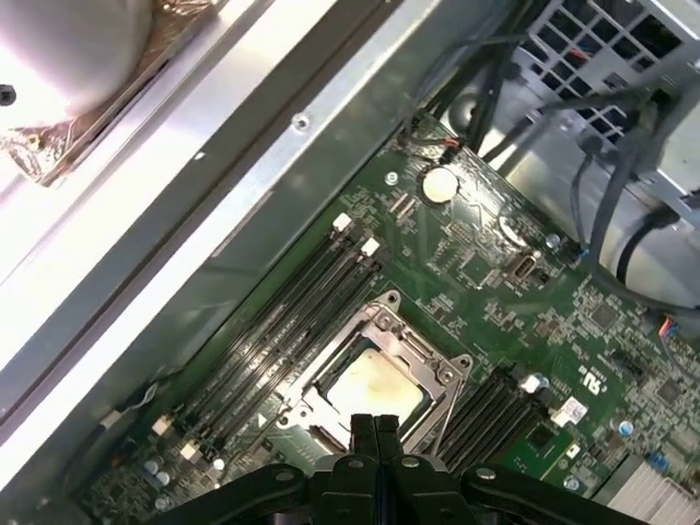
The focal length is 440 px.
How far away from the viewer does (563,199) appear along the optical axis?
26.7 centimetres

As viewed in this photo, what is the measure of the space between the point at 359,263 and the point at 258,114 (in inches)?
5.92

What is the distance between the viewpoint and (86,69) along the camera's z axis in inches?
9.63

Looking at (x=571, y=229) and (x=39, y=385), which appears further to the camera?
(x=571, y=229)

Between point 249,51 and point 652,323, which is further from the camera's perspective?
point 249,51

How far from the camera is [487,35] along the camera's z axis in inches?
9.86

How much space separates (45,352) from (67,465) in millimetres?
126

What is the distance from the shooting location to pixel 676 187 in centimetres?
17.2

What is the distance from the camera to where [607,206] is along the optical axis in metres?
0.20

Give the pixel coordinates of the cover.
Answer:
[421,350]

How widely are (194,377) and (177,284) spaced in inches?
6.46

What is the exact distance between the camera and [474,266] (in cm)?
25.2

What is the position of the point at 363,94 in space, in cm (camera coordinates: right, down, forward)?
(0.4, -4.5, 11.3)

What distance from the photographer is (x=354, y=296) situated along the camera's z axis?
0.25 meters

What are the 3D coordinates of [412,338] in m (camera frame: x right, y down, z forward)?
(0.037, 0.040, 0.244)

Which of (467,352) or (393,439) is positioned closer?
(393,439)

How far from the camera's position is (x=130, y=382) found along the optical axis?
19.2cm
